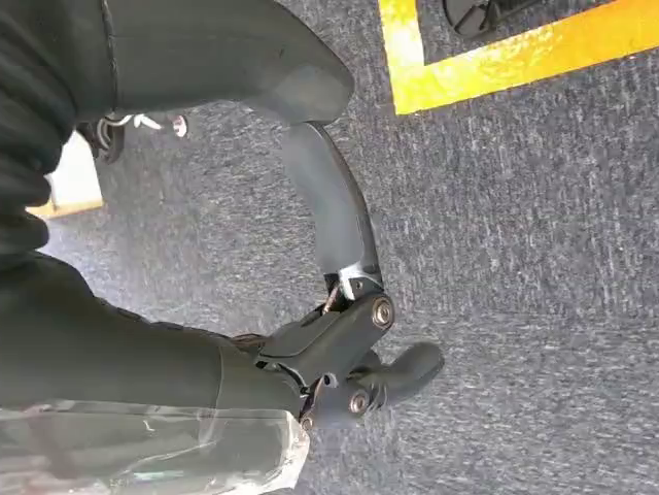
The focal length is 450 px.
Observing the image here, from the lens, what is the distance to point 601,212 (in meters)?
0.52

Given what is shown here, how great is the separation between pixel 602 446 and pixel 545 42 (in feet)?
1.75

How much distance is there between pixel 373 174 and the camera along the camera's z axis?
72.8 cm

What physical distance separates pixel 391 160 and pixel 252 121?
34.6 centimetres

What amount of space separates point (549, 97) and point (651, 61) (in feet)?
0.36

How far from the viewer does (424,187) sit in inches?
26.47

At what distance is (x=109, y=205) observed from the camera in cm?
136.1

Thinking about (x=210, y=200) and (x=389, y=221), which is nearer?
(x=389, y=221)

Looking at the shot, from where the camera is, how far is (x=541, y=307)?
1.945 ft

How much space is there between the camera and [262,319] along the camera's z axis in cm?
100.5

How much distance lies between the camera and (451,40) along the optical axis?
0.61m

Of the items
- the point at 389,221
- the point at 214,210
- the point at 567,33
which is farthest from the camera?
the point at 214,210

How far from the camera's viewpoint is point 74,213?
1524mm

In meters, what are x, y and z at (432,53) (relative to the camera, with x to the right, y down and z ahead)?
(0.148, -0.277, 0.627)

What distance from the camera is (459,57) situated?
0.60 metres

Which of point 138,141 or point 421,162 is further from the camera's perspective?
point 138,141

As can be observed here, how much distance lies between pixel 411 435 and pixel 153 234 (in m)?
0.85

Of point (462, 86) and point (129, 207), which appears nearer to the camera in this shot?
point (462, 86)

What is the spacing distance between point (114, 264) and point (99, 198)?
0.20 m

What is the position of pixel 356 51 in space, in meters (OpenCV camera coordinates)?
(0.044, -0.312, 0.708)

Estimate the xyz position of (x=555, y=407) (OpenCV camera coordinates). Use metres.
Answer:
(0.319, 0.227, 0.605)

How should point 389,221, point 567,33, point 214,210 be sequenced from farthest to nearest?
point 214,210 > point 389,221 > point 567,33

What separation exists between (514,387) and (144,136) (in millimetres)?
1038
